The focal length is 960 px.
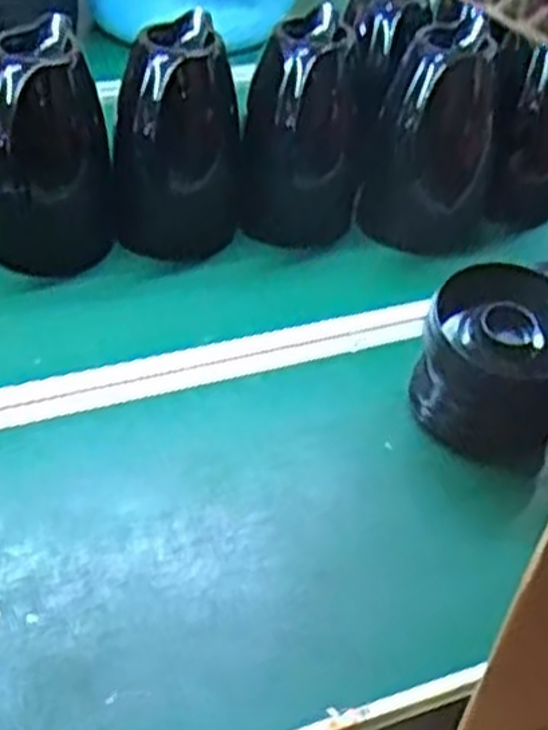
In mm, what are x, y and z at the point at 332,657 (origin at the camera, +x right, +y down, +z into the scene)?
(39, 193, 629)

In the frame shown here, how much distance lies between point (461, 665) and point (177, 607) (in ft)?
0.63

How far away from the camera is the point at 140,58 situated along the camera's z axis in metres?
0.89

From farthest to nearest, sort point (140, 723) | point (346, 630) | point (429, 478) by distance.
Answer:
point (429, 478), point (346, 630), point (140, 723)

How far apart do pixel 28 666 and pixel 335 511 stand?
25.2 centimetres

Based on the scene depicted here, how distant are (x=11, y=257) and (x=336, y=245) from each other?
33.6 cm

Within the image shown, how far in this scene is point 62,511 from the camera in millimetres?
705

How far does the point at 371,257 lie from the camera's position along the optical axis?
1.03 metres

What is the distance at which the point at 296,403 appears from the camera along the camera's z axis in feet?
2.69

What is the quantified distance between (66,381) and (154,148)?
0.25 m

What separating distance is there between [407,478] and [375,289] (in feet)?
1.04

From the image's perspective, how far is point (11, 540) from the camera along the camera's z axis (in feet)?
2.22

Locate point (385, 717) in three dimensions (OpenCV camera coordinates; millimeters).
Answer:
(71, 224, 602)

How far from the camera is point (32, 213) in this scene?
3.039 ft

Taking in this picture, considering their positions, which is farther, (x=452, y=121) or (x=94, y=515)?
(x=452, y=121)

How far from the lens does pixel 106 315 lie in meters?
0.92

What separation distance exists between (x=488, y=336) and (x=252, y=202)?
30.5cm

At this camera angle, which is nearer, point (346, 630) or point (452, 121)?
point (346, 630)

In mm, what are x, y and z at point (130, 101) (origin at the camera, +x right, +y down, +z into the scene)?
(-130, -237, 882)

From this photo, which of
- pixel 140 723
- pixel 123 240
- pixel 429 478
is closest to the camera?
pixel 140 723

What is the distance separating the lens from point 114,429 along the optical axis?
0.78 meters

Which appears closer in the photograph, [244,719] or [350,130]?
[244,719]

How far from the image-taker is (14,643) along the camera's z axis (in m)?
0.61
